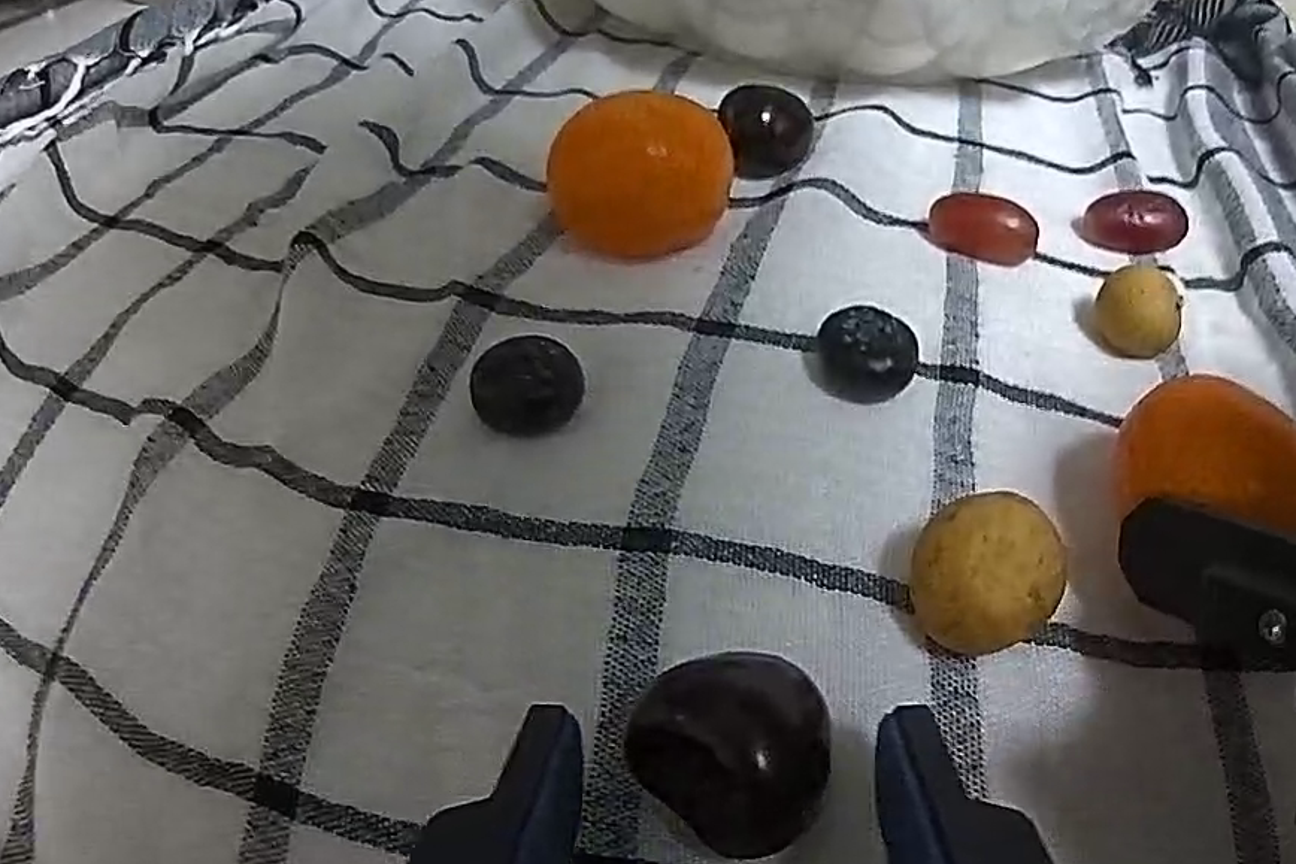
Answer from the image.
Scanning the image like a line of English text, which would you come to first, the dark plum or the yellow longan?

the dark plum

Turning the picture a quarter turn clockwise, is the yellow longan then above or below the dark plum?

below

